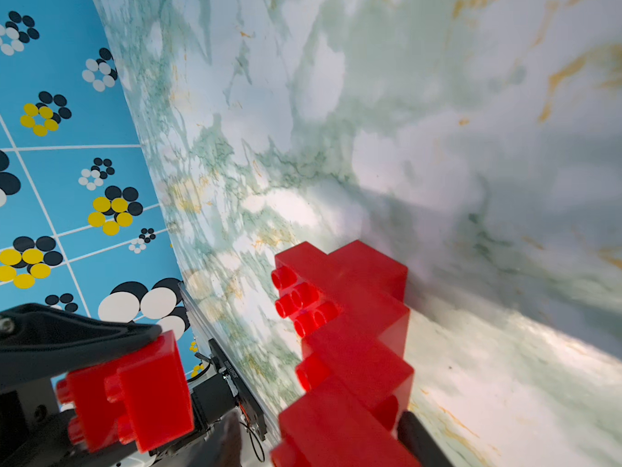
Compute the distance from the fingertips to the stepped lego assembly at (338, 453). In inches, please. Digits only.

1.0

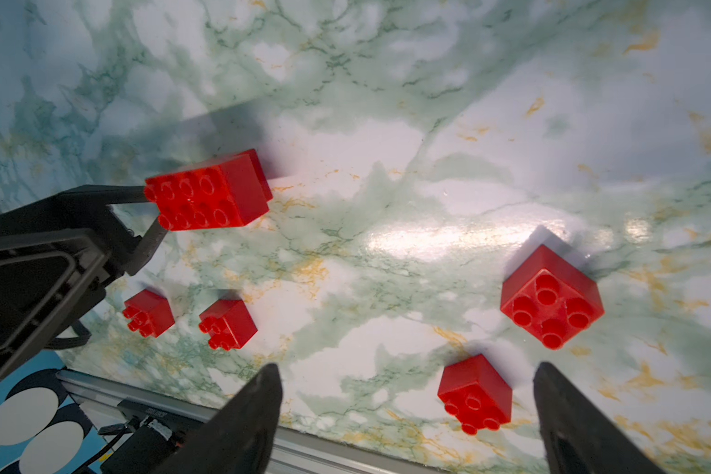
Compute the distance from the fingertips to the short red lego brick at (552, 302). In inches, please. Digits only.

3.0

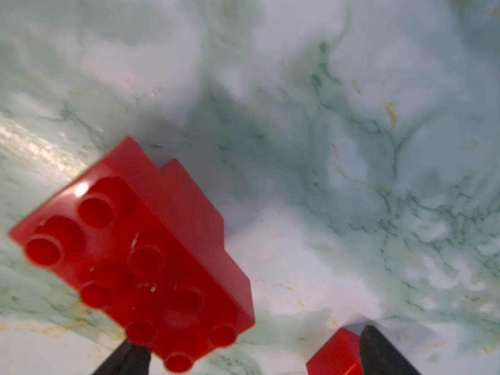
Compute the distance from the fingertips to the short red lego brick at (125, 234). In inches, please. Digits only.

2.2

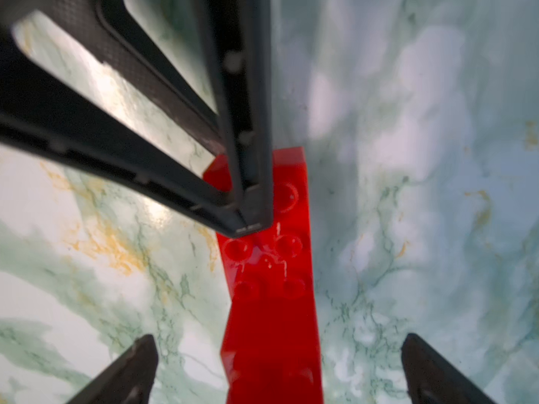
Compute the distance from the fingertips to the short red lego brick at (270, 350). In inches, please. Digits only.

0.8

